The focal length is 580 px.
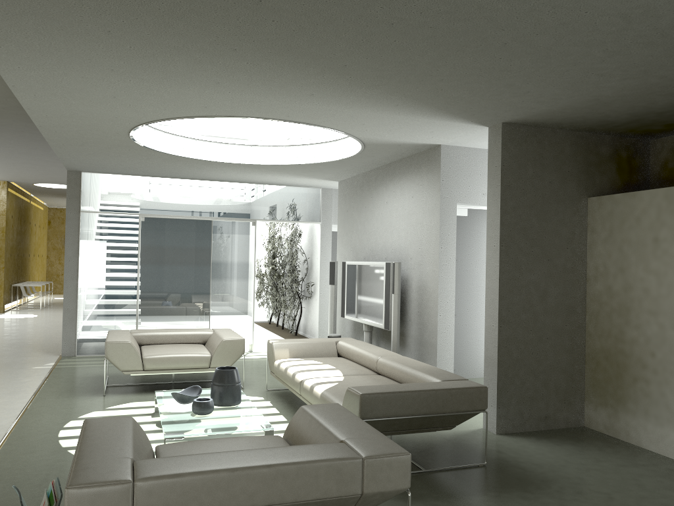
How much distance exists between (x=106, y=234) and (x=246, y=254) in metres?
2.10

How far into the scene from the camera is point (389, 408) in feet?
13.1

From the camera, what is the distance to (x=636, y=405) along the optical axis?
481 centimetres

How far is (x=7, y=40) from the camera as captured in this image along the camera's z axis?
3.41 metres

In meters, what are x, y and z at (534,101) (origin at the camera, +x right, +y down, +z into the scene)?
(1.49, -1.15, 4.41)

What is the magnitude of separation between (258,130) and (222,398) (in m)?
3.27

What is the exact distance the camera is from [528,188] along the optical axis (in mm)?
5171

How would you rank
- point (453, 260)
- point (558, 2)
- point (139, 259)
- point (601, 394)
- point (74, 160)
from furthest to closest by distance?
point (139, 259), point (74, 160), point (453, 260), point (601, 394), point (558, 2)

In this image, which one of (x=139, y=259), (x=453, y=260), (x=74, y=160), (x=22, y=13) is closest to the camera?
(x=22, y=13)

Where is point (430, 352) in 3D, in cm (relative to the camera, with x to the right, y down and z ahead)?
(98, 105, 616)

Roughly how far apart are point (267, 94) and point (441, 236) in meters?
2.53

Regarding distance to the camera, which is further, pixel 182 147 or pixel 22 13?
pixel 182 147

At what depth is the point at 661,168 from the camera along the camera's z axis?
5519 mm

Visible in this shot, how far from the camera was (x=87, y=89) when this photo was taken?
438cm

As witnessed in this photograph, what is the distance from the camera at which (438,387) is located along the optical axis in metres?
4.17

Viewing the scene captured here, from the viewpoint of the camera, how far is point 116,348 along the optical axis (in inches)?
241

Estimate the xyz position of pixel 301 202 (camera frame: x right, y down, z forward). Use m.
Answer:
(-0.60, -0.84, 9.69)

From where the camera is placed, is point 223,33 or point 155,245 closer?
point 223,33

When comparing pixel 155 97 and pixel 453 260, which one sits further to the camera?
pixel 453 260

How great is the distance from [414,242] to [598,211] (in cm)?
199

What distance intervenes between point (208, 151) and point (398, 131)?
2831 mm

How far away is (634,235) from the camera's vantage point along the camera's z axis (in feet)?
16.0

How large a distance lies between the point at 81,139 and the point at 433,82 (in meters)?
4.05
